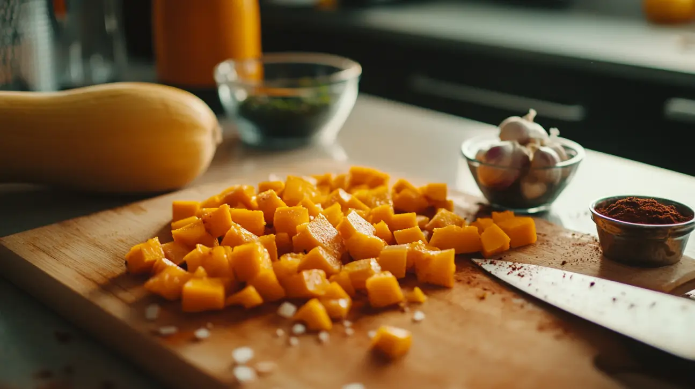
Length of the diced butternut squash cube located at (456, 238)?
It comes to about 0.033 m.
Is the garlic bulb located at (522, 129) small enough across to fit a 0.017 m opening?
no
What's your best estimate of how long the bowl rim located at (293, 58) is?
My estimate is 0.145 m.
